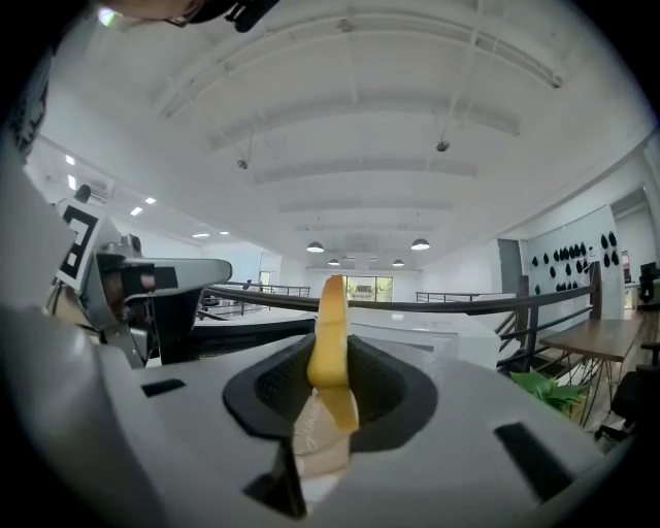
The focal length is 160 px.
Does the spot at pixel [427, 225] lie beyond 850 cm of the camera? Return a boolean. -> false
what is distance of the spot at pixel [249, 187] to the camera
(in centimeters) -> ~377.1 cm
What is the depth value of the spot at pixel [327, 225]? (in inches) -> ~224.0 in
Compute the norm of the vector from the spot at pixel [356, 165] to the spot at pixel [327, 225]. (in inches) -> ~111.0 in
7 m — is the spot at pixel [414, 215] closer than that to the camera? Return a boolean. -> true
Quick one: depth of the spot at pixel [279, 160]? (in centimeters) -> ~298.1 cm
